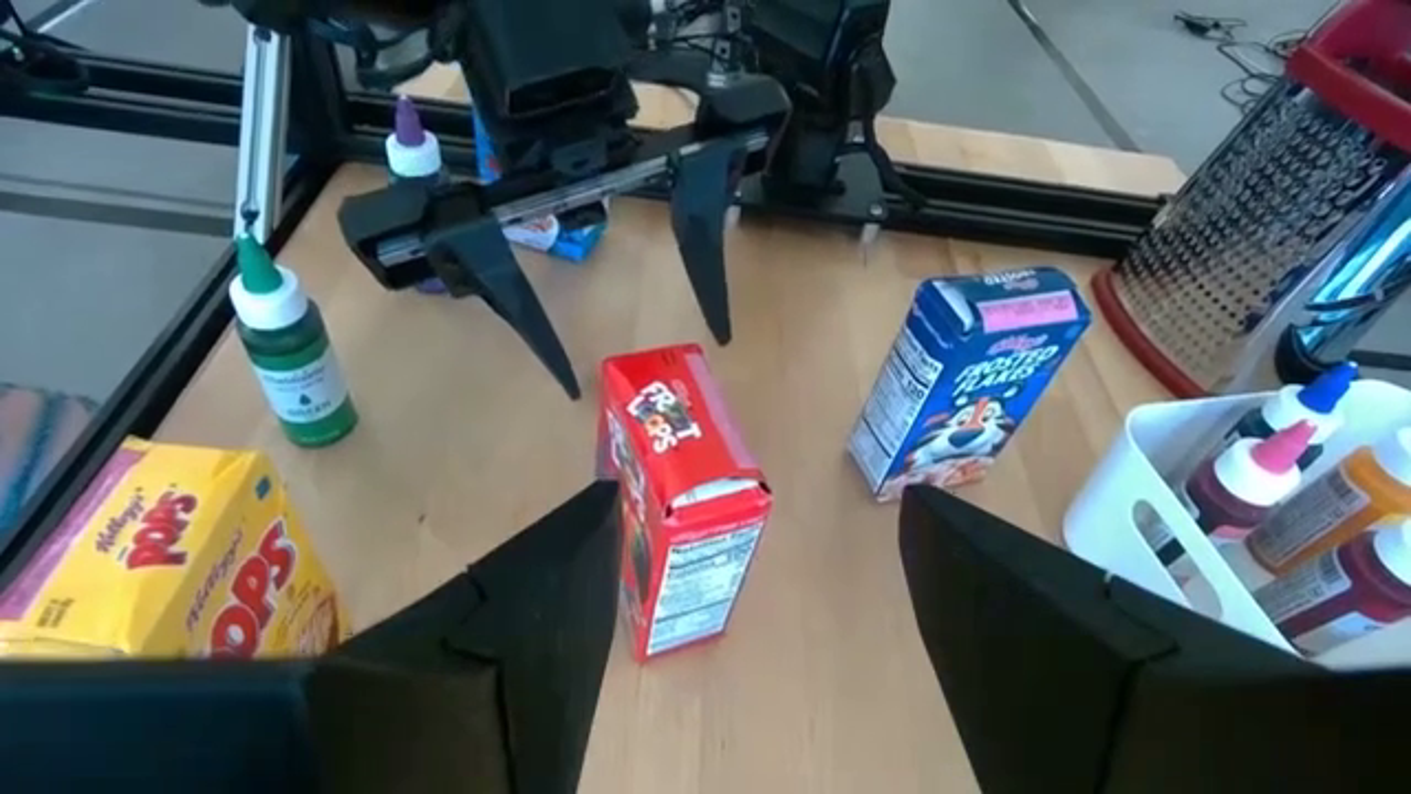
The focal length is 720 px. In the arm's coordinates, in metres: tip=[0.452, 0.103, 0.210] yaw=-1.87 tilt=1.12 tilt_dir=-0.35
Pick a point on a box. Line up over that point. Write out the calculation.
Box: pixel (686, 497)
Spot straight below the gripper: below the image
Error right in the image: about -0.004 m
Error up in the image: about 0.072 m
Image right, in the arm's axes = (cos(yaw), sin(yaw)) = (cos(-1.87), sin(-1.87)) = (-0.295, -0.956)
Image up, in the arm's axes = (-sin(yaw), cos(yaw)) = (0.956, -0.295)
Move = error right * image right + error up * image up = -0.004 * (-0.295, -0.956) + 0.072 * (0.956, -0.295) = (0.070, -0.017) m
New position = tip + move = (0.452, 0.103) + (0.070, -0.017) = (0.522, 0.086) m
Length of the move = sqrt(0.070^2 + (-0.017)^2) = 0.072 m
Lined up before the move (within 0.02 m)? 0.072 >= 0.02, so no
